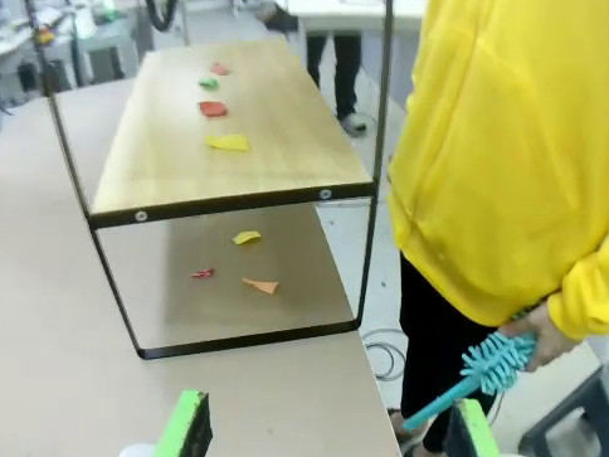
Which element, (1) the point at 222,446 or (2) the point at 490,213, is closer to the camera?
(1) the point at 222,446

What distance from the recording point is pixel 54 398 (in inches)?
14.83

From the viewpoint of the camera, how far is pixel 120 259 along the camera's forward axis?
1.759 ft

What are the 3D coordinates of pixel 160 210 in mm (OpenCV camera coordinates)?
(-115, -15, 356)

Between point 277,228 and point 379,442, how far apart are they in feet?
0.951

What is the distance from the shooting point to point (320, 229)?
0.523 m

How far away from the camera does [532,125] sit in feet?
1.267

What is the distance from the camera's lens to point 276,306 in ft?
1.438

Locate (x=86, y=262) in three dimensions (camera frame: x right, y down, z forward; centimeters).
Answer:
(-27.8, 3.9, 54.1)

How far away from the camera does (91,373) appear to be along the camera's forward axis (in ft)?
1.306

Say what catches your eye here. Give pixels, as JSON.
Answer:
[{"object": "teal brush", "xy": [472, 380]}]

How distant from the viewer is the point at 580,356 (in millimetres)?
1198

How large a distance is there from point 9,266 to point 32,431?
313 millimetres

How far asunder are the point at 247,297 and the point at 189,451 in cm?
34.1

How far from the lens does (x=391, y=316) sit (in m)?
1.321

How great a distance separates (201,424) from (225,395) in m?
0.249

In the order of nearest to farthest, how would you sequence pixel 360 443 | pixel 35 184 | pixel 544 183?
1. pixel 360 443
2. pixel 544 183
3. pixel 35 184
